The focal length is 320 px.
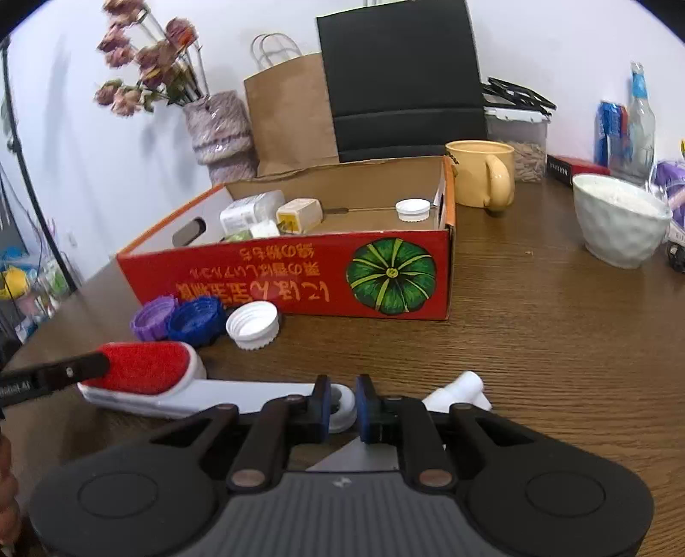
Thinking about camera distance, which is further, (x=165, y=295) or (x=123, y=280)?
(x=123, y=280)

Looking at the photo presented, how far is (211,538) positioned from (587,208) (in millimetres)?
336

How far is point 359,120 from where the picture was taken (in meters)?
0.465

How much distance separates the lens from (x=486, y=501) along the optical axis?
0.046 meters

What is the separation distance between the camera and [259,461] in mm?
61

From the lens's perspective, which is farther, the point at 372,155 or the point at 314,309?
the point at 372,155

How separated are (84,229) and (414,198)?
1.517 metres

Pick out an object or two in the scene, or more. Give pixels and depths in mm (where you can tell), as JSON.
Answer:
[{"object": "mug", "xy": [482, 174], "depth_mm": 340}, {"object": "lint brush", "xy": [146, 373], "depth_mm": 177}, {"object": "cardboard box", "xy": [300, 279], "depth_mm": 225}, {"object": "bowl", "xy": [617, 223]}]

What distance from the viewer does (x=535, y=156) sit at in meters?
0.410

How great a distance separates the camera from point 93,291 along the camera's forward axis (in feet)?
1.371

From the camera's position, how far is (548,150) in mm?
470

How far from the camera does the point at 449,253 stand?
0.184 metres

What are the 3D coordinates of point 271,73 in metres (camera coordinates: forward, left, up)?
(0.500, 0.147, 0.476)

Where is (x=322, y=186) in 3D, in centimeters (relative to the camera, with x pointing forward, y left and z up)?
(41.0, 3.0, 16.6)

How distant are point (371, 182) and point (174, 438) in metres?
0.382

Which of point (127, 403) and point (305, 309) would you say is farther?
point (305, 309)

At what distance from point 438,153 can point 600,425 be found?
45.7 centimetres

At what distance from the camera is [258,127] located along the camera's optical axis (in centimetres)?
58.5
